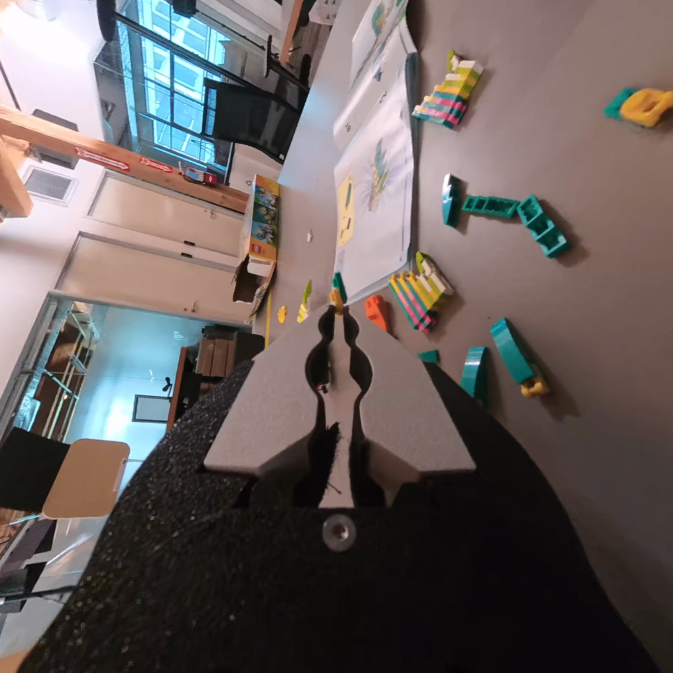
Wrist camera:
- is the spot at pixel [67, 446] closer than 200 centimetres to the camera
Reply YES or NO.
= YES.
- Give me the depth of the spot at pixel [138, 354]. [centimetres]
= 360.2
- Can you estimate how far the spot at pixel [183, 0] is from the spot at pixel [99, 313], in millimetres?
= 4458
